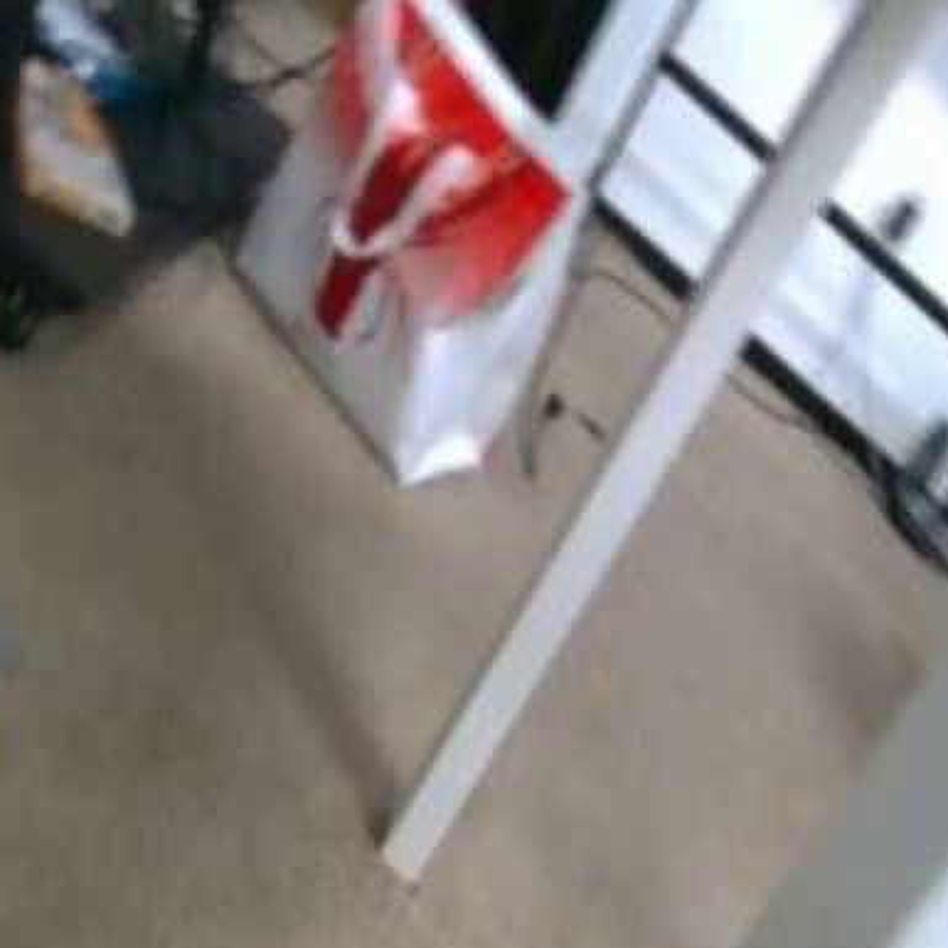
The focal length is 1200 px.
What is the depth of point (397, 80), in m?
1.222
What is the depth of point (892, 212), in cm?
271.0
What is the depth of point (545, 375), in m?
1.797
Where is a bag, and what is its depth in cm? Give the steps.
Position in the image: (412, 235)
Edge pixels: (286, 155), (563, 295)
Apparent span = √((563 - 286)² + (295 - 155)²) = 310 px
Actual span ≈ 31.9 cm
Depth = focal length × actual span / apparent span = 1200 × 31.9 / 310 = 123.5 cm
